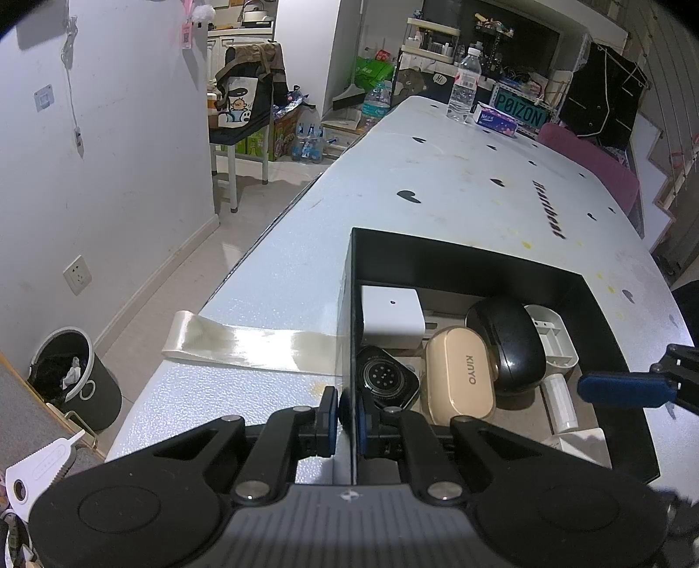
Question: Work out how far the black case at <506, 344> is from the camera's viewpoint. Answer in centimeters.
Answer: Around 20.4 centimeters.

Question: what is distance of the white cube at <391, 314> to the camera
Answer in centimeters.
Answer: The camera is 21.2 centimeters from the white cube at <391, 314>.

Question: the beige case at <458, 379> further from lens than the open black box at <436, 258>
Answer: no

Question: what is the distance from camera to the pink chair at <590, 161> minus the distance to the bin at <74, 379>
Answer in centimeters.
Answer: Something like 61.7 centimeters.

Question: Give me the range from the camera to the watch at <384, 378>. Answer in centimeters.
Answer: It's about 19.6 centimeters away.

